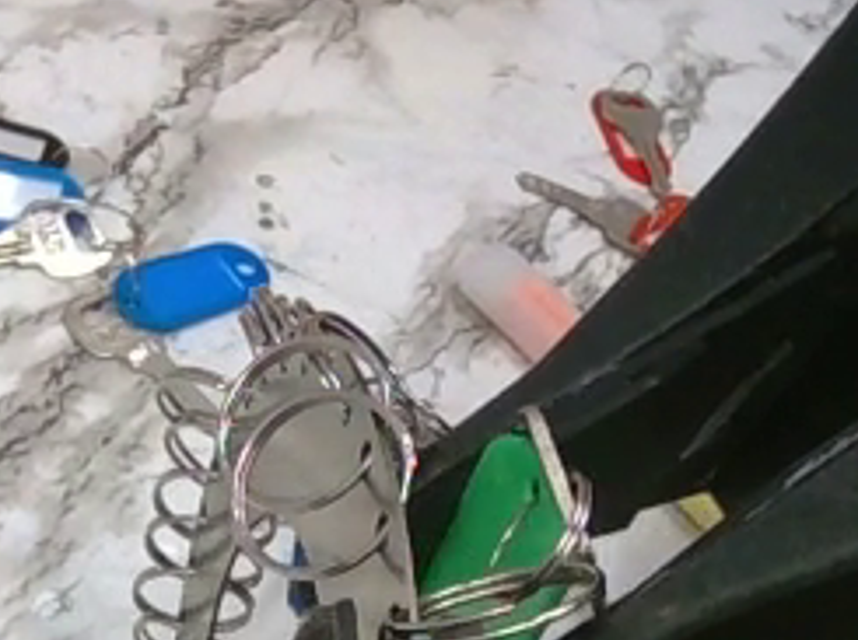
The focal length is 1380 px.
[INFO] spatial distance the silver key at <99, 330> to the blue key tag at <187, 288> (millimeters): 28
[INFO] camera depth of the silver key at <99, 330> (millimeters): 362
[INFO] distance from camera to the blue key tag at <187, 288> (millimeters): 375
